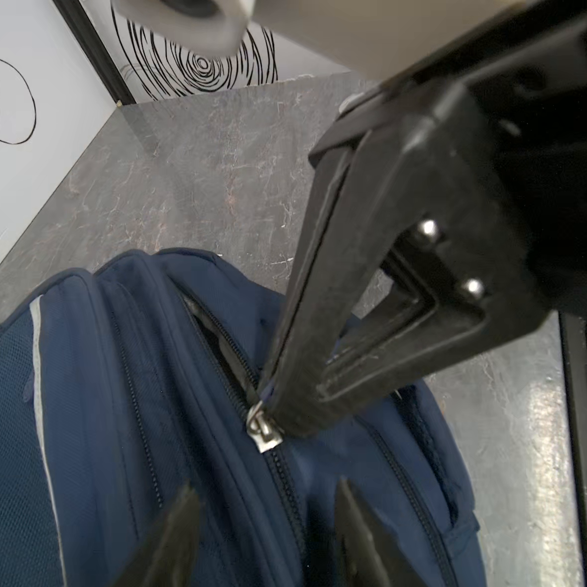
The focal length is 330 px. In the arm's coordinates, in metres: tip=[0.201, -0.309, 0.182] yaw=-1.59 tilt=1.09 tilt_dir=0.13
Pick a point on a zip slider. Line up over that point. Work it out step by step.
Zip slider: pixel (259, 426)
Going straight down, the gripper lands at: (333, 528)
Error right in the picture ≈ -0.001 m
Error up in the picture ≈ 0.018 m
Picture right, in the arm's axes = (cos(yaw), sin(yaw)) = (cos(-1.59), sin(-1.59)) = (-0.019, -1.000)
Picture up, in the arm's axes = (-sin(yaw), cos(yaw)) = (1.000, -0.019)
Move = error right × picture right + error up × picture up = -0.001 × (-0.019, -1.000) + 0.018 × (1.000, -0.019) = (0.018, 0.001) m
Goal = tip + move = (0.201, -0.309) + (0.018, 0.001) = (0.219, -0.308) m
Length of the move = √(0.018² + 0.001²) = 0.018 m
Lined up to begin with (within 0.02 m)? 0.018 < 0.02, so yes
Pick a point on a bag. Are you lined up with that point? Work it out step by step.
Bag: pixel (96, 409)
Going straight down, the gripper lands at: (333, 528)
Error right in the picture ≈ -0.072 m
Error up in the picture ≈ 0.032 m
Picture right, in the arm's axes = (cos(yaw), sin(yaw)) = (cos(-1.59), sin(-1.59)) = (-0.019, -1.000)
Picture up, in the arm's axes = (-sin(yaw), cos(yaw)) = (1.000, -0.019)
Move = error right × picture right + error up × picture up = -0.072 × (-0.019, -1.000) + 0.032 × (1.000, -0.019) = (0.033, 0.071) m
Goal = tip + move = (0.201, -0.309) + (0.033, 0.071) = (0.234, -0.238) m
Length of the move = √(0.033² + 0.071²) = 0.078 m
Lined up (within 0.02 m)? 0.078 ≥ 0.02, so no
